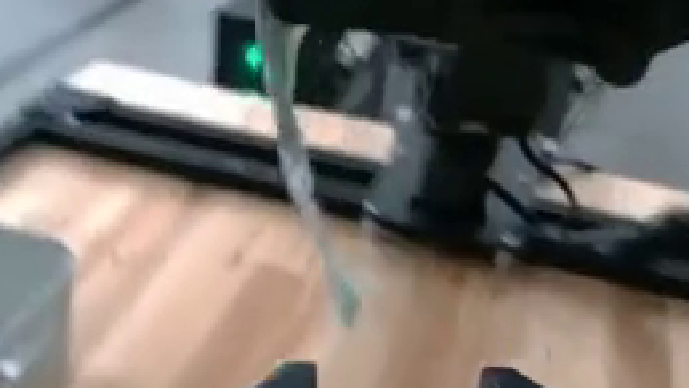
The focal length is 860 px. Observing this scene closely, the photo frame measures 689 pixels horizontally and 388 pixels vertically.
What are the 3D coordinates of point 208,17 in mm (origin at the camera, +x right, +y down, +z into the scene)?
(-555, -713, 3571)

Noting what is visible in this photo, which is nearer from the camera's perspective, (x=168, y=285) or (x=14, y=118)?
(x=168, y=285)

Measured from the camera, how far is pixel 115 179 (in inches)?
28.36

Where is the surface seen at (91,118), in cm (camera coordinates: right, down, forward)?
(-22.9, -6.8, 78.3)

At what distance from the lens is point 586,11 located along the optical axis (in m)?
0.187

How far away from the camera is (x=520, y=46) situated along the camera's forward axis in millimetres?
191

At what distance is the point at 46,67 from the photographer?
3.008 m

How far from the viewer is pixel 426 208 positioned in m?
0.683

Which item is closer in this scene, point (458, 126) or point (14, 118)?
point (458, 126)

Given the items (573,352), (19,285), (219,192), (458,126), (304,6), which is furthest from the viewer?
(219,192)

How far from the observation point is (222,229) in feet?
2.193

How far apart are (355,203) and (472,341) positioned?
0.559 feet

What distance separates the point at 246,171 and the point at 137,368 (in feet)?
0.805

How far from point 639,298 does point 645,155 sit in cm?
197.2

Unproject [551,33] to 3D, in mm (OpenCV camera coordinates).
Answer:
(44, -34, 189)

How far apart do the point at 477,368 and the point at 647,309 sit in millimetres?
160

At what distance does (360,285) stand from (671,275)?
0.237 m

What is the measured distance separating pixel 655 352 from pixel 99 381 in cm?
37.3

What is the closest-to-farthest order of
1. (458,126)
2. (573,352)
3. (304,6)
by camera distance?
(304,6) → (573,352) → (458,126)

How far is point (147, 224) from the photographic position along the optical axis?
66.4cm

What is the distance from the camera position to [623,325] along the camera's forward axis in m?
0.615

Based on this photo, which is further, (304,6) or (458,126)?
(458,126)

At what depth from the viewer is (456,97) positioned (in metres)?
0.625
